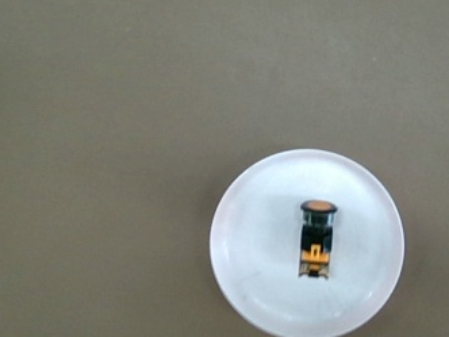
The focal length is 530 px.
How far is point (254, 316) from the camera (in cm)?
51.5
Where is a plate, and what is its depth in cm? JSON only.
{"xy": [254, 240], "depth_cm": 51.3}
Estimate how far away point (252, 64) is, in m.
0.506
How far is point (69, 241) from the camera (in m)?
0.531
